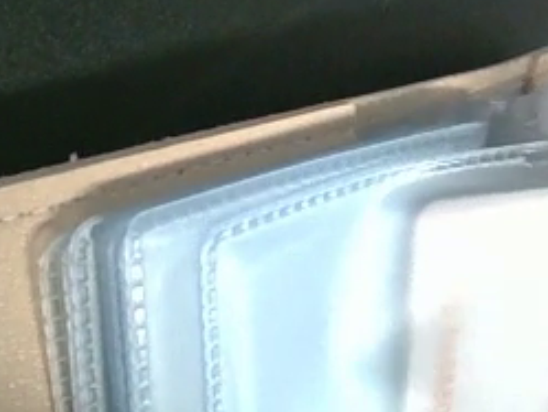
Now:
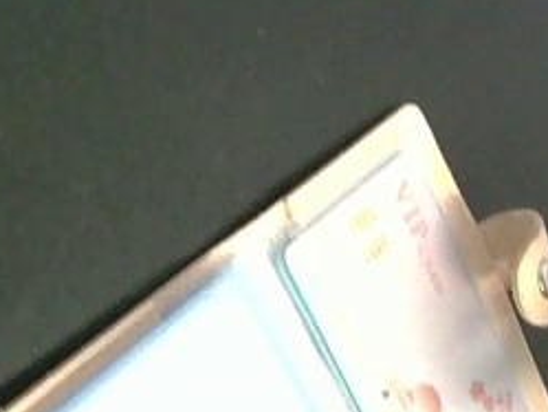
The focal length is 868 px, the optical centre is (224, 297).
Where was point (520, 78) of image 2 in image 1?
out of view
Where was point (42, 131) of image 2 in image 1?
out of view
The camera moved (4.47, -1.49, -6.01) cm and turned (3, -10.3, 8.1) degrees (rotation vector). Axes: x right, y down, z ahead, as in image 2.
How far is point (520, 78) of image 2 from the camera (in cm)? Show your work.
Same point in image 1: out of view, so can't triangulate
Depth by eye ≈ 26.3 cm
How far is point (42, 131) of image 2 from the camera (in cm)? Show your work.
Same point in image 1: out of view, so can't triangulate
Depth by eye ≈ 16.7 cm
